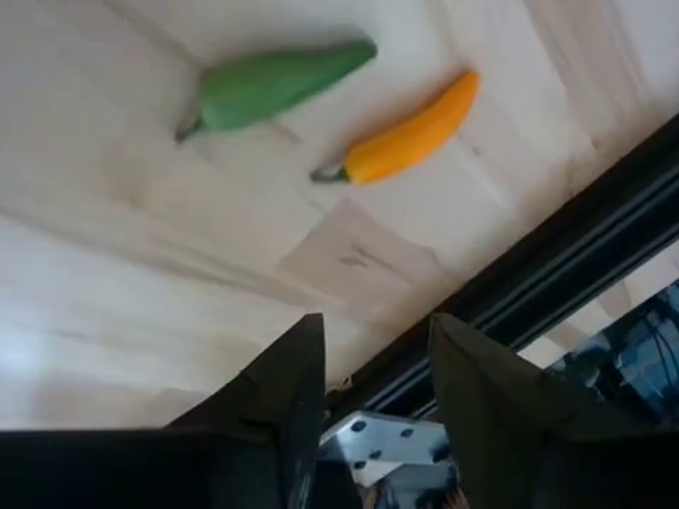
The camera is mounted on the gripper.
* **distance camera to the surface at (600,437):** 2 inches.
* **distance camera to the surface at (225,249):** 7 inches.
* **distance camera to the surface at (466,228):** 9 inches.
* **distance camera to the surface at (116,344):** 8 inches.
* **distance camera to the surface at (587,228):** 9 inches.
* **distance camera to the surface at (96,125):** 5 inches.
